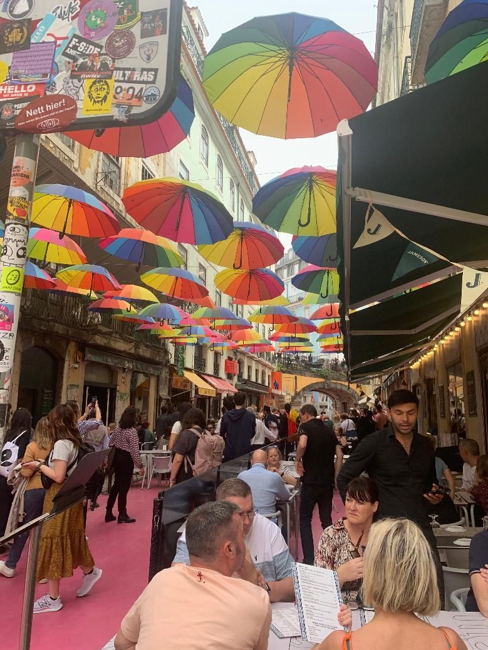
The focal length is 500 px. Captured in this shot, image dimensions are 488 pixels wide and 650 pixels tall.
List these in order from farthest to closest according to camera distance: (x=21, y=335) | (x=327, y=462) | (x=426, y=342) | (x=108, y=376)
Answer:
(x=108, y=376), (x=21, y=335), (x=426, y=342), (x=327, y=462)

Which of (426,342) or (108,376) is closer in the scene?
(426,342)

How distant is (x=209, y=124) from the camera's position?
97.2 feet

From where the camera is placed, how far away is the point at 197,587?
200 centimetres

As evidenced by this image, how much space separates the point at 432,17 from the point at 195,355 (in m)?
20.8

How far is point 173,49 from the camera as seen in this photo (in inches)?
114

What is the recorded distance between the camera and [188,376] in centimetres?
2513

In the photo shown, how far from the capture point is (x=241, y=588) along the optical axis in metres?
2.05

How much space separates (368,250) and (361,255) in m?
0.09

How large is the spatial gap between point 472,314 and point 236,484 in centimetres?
688

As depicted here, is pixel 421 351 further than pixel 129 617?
Yes

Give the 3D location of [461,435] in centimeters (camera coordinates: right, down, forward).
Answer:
(483, 246, 1113)

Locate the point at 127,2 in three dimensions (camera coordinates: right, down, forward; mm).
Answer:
(-694, -1924, 2979)

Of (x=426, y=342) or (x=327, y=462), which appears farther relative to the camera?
(x=426, y=342)

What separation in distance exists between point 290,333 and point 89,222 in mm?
9941

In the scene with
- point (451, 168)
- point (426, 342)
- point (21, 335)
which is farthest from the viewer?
point (21, 335)

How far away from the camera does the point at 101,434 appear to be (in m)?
8.65

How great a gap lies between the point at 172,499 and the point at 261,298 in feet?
25.5

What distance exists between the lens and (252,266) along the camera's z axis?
29.0 ft

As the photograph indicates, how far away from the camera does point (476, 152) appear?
2.68 metres

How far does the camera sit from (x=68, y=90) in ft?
9.65

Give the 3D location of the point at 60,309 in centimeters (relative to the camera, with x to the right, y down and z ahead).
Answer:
(-561, -46, 1534)

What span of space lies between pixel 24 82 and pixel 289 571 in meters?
3.53
